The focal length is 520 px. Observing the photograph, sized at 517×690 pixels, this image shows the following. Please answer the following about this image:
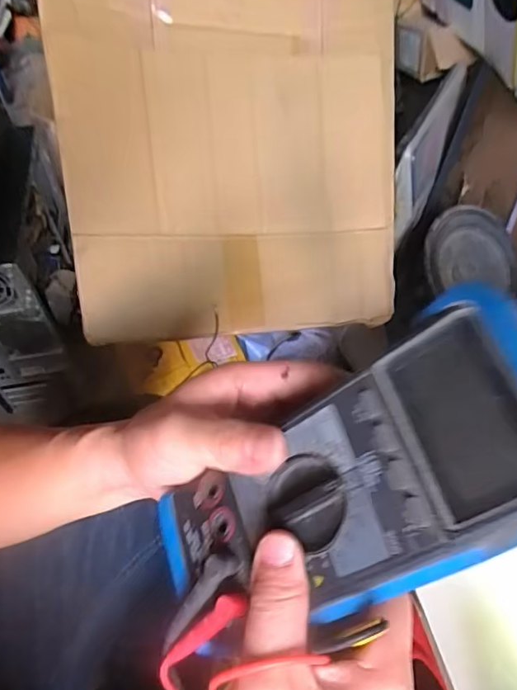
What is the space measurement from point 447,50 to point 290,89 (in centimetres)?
45.9

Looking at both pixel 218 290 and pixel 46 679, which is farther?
pixel 218 290

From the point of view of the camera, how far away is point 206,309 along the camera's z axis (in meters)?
0.68

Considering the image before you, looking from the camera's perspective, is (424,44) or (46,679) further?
(424,44)

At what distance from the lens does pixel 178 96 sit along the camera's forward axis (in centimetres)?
70.4

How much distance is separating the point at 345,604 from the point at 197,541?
8.1 cm

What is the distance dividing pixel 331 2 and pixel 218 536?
677 millimetres

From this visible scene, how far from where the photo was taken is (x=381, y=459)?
0.655 feet

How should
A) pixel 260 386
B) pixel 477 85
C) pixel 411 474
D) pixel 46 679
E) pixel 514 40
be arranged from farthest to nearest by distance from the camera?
pixel 477 85 → pixel 514 40 → pixel 46 679 → pixel 260 386 → pixel 411 474

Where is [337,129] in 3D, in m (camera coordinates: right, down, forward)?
(0.104, -0.253, 0.708)

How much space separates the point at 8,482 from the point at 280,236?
473 mm

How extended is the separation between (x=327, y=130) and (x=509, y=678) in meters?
0.63

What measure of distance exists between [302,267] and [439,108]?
40.9 cm

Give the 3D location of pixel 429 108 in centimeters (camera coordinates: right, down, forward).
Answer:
(26.2, -33.6, 85.1)

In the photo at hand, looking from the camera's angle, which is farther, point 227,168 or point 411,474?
point 227,168

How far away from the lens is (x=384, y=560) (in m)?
0.19

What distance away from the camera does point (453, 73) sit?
0.98 m

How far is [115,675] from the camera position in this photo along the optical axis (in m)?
0.50

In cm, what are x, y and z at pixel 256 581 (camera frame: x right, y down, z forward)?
(0.0, 10.1, 20.2)

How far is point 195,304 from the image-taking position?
0.68 metres

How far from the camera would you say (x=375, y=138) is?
71.0cm

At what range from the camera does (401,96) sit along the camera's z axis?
52.88 inches

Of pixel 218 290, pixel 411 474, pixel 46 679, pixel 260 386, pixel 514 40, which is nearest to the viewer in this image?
pixel 411 474
